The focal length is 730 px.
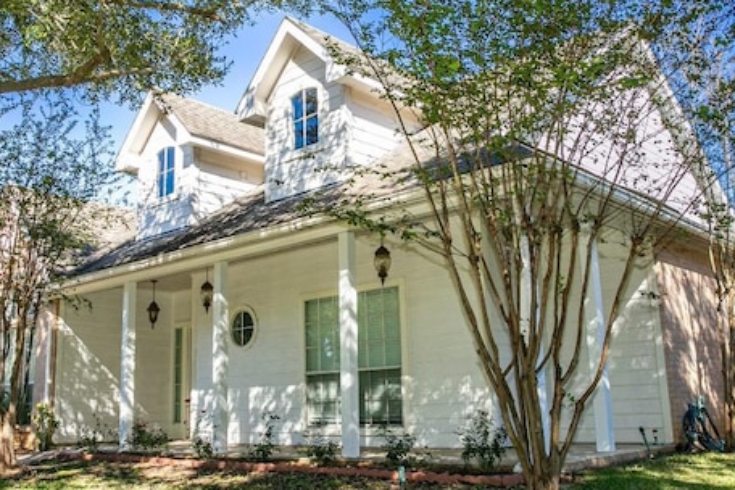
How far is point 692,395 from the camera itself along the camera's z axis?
1033 centimetres

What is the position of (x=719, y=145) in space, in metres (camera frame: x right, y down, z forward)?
(4.69, -1.33, 9.92)

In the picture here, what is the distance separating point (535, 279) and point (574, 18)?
2.13 meters

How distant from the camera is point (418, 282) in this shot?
10564mm

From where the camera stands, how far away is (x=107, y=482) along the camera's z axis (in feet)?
29.0

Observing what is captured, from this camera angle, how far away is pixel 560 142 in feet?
20.2

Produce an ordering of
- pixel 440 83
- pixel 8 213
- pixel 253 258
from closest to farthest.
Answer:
pixel 440 83, pixel 8 213, pixel 253 258

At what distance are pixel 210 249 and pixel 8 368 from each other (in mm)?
8402

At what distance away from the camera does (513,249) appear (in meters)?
6.27

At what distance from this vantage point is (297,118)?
38.8ft

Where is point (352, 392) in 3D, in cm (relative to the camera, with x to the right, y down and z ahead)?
(-19, 175, 868)

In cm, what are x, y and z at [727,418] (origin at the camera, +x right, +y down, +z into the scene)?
(488, 235, 1021)

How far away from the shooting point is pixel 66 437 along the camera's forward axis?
14386 millimetres

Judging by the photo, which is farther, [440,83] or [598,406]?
[598,406]

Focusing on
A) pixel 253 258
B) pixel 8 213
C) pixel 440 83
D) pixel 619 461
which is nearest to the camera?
pixel 440 83

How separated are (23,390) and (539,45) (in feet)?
42.5

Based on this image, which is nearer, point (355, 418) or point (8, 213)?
point (355, 418)

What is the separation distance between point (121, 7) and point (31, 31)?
5.73ft

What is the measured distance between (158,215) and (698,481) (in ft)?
32.9

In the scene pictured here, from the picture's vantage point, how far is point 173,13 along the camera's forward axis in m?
8.68

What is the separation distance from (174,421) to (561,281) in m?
10.6

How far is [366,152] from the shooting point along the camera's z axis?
11.2 meters

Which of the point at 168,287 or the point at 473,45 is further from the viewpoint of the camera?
the point at 168,287
